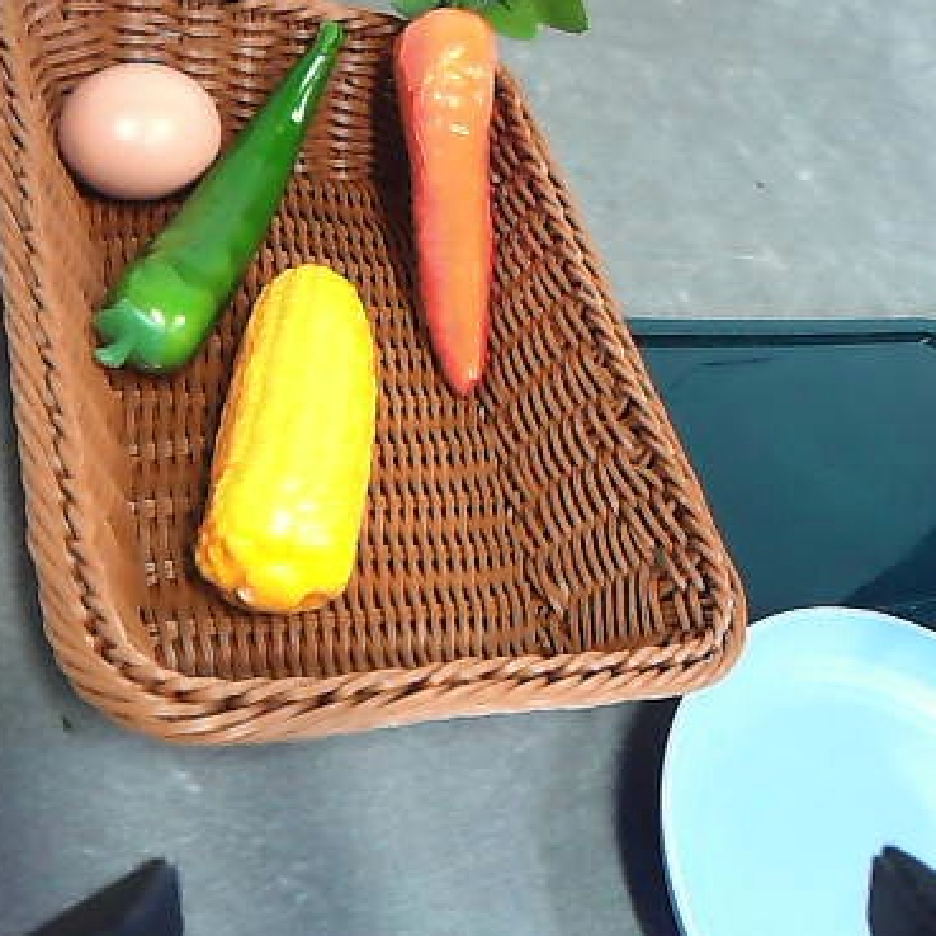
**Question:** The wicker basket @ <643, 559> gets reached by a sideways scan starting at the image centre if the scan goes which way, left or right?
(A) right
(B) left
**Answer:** A

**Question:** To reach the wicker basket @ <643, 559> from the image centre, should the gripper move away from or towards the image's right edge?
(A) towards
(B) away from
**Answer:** A

